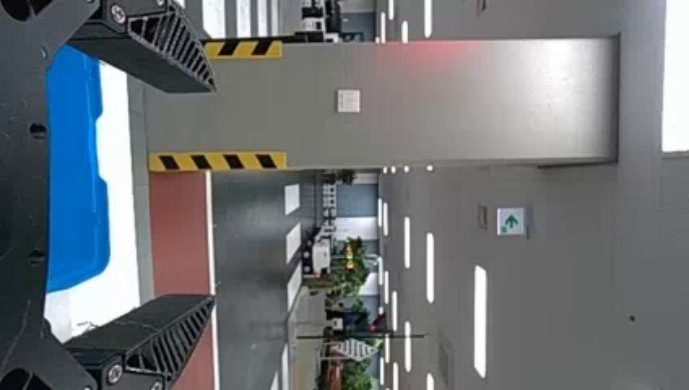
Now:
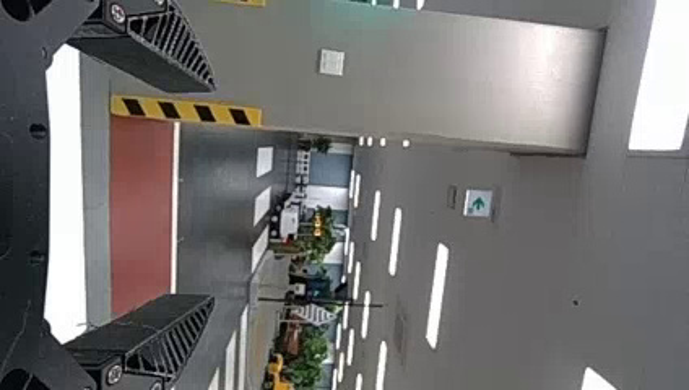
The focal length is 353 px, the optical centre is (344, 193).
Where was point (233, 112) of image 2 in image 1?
[259, 158]
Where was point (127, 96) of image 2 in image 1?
[162, 153]
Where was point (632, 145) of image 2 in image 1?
[666, 147]
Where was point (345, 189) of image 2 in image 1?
[373, 218]
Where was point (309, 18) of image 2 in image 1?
[323, 63]
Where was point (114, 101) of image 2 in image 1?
[152, 159]
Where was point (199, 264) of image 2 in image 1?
[236, 306]
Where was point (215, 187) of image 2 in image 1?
[247, 229]
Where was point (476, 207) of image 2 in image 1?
[510, 225]
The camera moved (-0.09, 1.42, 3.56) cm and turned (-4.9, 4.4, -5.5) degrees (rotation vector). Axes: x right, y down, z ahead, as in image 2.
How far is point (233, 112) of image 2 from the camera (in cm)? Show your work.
In image 1: (259, 158)
Lens distortion: small
Without the rotation = (259, 158) rotated by (4.9, -4.4, 5.5) degrees = (234, 116)
Shift in y = 116 − 112 = 4 px, too small to triangulate
Depth ≈ 190.1 cm
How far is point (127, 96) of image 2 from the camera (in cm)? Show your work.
In image 1: (162, 153)
Lens distortion: small
Without the rotation = (162, 153) rotated by (4.9, -4.4, 5.5) degrees = (129, 100)
Shift in y = 100 − 96 = 4 px, too small to triangulate
Depth ≈ 184.4 cm
